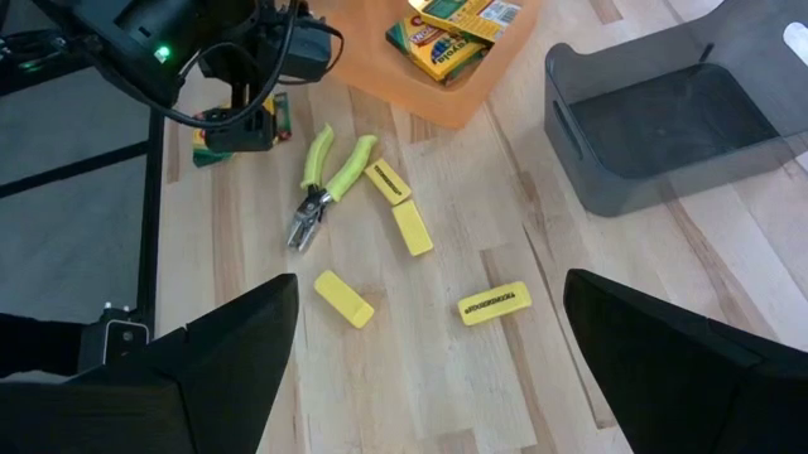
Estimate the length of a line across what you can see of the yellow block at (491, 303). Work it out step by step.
Real size: about 5.7 cm
Opposite edges: (461, 314), (528, 291)
Size in pixels = sqrt((528 - 461)^2 + (314 - 291)^2) = 71 px
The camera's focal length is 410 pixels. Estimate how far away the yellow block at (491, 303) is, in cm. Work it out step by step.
Distance = focal length * real size / size in pixels = 410 * 5.7 / 71 = 32.9 cm
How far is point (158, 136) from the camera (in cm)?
48.9
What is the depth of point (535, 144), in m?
0.393
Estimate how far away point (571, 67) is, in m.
0.353
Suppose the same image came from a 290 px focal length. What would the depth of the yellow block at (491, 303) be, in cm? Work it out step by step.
Distance = focal length * real size / size in pixels = 290 * 5.7 / 71 = 23.3 cm
